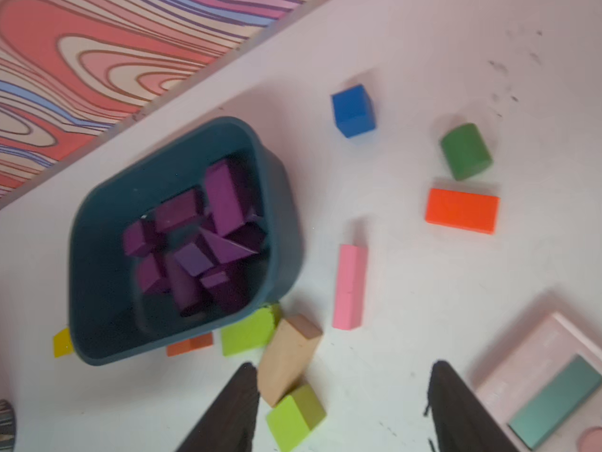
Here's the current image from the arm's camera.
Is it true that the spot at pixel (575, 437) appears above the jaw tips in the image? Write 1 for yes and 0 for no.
0

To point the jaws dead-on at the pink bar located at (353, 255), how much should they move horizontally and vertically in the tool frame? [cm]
1 to the right / 6 down

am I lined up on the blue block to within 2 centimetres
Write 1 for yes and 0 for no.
0

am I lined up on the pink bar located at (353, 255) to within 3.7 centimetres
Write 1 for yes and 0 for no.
0

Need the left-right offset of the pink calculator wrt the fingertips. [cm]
15 to the right

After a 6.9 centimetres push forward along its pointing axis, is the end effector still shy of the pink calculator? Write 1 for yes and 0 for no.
0

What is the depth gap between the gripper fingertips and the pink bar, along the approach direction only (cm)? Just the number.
15

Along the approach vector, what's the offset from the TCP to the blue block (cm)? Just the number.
22

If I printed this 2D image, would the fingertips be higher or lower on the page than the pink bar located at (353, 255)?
lower

